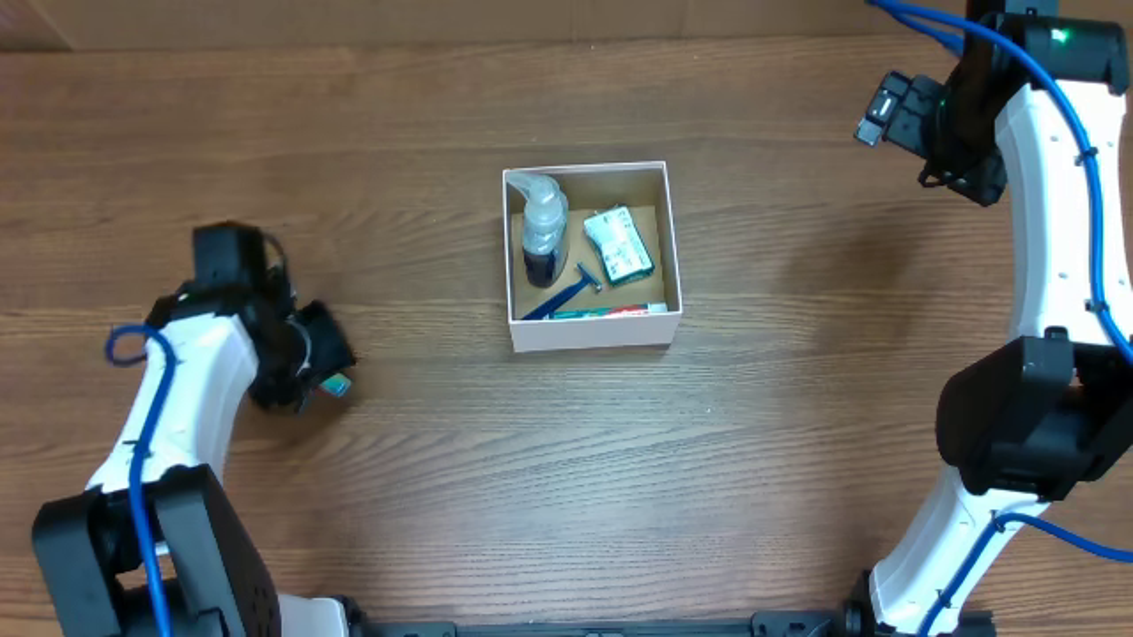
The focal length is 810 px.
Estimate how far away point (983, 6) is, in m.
0.62
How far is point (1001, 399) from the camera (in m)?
0.48
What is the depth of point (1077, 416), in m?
0.51
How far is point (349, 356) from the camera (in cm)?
78.7
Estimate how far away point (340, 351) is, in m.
0.78
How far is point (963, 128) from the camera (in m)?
0.64
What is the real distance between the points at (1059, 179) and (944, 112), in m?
0.19
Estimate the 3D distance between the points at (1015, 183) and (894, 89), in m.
0.23
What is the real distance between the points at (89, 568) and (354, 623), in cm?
31.1
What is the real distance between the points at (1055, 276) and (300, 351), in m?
0.60
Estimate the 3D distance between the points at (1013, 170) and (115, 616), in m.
0.61
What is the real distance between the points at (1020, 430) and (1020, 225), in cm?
13.5
